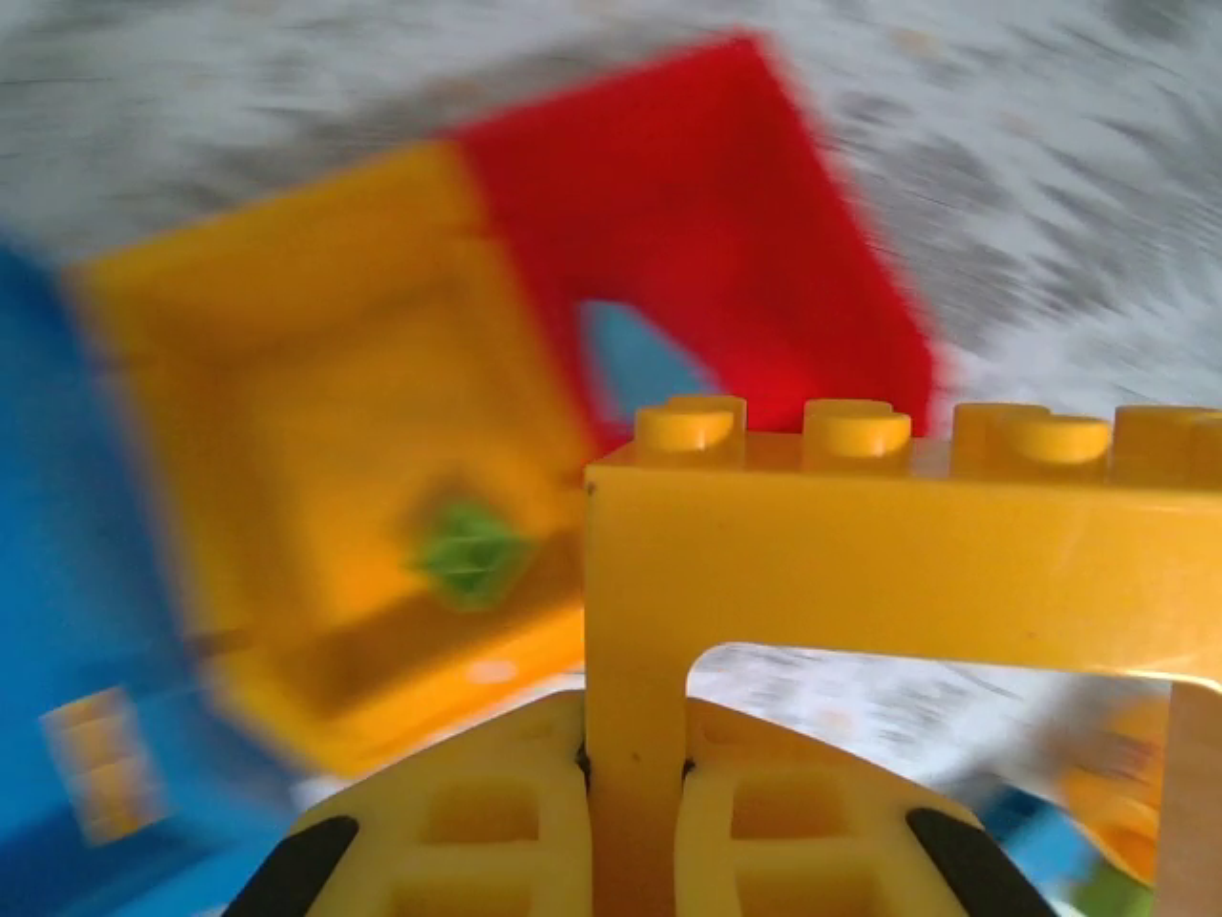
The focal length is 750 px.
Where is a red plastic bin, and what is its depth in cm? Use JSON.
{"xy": [669, 190], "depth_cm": 32.3}
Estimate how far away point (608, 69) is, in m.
0.34
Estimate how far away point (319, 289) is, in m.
0.28
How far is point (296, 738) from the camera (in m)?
0.23
